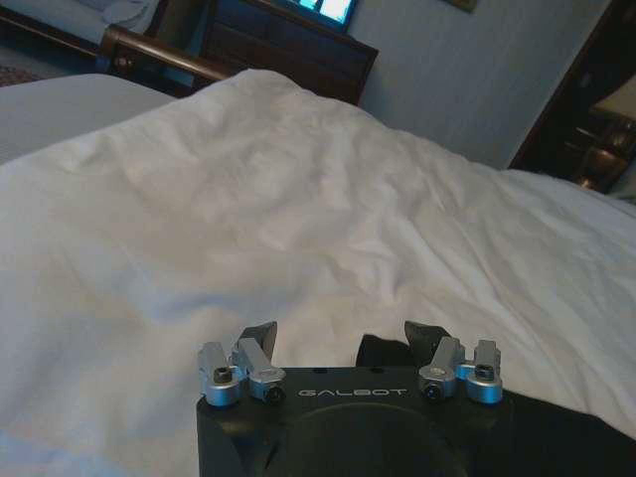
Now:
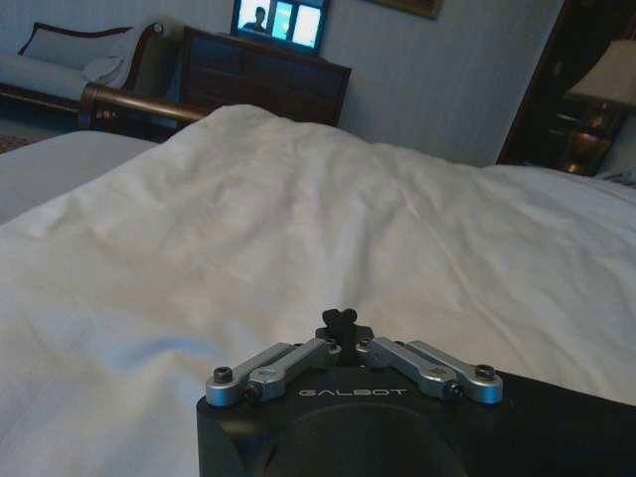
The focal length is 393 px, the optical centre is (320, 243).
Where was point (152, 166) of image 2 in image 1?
[183, 116]
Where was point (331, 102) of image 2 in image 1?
[353, 81]
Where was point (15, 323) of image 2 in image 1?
[53, 257]
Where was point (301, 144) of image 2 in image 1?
[327, 119]
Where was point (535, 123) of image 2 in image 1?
[553, 134]
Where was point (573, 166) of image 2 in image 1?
[587, 182]
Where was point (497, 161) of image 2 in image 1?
[509, 166]
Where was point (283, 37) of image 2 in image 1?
[311, 7]
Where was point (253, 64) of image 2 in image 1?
[280, 31]
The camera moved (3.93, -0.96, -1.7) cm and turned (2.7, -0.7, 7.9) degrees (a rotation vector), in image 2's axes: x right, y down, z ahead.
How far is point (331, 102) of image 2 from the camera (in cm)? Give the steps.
Same point in image 1: (353, 81)
Lens distortion: small
With the camera's turn undone = (353, 81) rotated by (-2.7, 0.7, -7.9) degrees = (336, 99)
Shift in x = 336 - 331 = 5 px, too small to triangulate
Depth by eye ~ 285.2 cm
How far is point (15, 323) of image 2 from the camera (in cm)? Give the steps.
Same point in image 1: (53, 257)
Lens distortion: small
With the camera's turn undone = (53, 257) rotated by (-2.7, 0.7, -7.9) degrees = (64, 312)
Shift in x = 64 - 15 = 49 px
Pixels from centre = 64 - 320 = -256 px
Depth = (focal length * move right - pixels from centre * move ahead) / shift = (393 * 3.93 - (-256) * (-1.7)) / 49 = (1544.49 - 435.2) / 49 = 1109.29 / 49 = 22.6 cm
